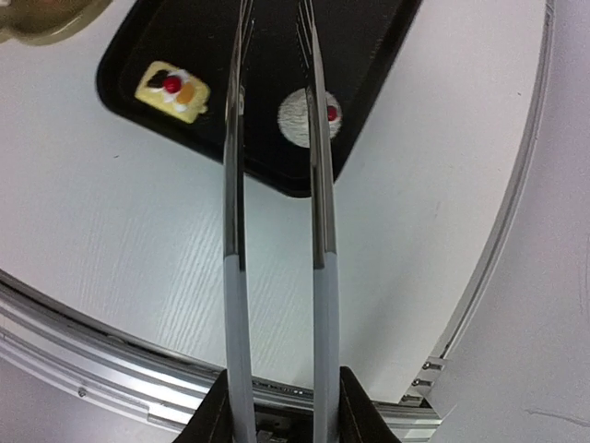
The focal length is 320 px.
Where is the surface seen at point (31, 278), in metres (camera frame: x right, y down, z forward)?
(-0.284, 0.062, 0.267)

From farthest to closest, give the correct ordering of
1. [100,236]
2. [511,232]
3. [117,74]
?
1. [511,232]
2. [100,236]
3. [117,74]

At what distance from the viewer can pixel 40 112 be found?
0.789 ft

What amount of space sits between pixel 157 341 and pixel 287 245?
0.565 ft

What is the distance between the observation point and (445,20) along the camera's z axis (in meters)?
0.28

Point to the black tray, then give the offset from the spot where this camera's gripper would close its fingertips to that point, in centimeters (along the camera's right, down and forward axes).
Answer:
(369,38), offset (8.2, -23.7, 18.3)

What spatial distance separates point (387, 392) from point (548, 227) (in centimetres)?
29.3

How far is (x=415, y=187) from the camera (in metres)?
0.31

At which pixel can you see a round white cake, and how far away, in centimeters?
(294, 118), 25.8 centimeters

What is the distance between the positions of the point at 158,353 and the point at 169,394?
1.97 inches

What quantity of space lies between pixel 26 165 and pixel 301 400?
40.4cm

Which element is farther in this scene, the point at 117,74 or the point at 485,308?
the point at 485,308

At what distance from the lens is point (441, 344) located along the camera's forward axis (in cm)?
37.6

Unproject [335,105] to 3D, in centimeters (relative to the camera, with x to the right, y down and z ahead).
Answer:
(4.0, -10.0, 25.9)

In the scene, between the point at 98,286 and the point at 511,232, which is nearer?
the point at 98,286

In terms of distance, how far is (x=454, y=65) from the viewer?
0.29m

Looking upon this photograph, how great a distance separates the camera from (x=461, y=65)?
11.61 inches

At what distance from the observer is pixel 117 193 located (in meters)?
0.27

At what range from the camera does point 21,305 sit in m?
0.26

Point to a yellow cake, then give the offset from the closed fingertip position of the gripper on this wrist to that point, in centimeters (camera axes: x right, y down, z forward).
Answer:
[171, 90], offset (-8.4, -14.7, 11.4)
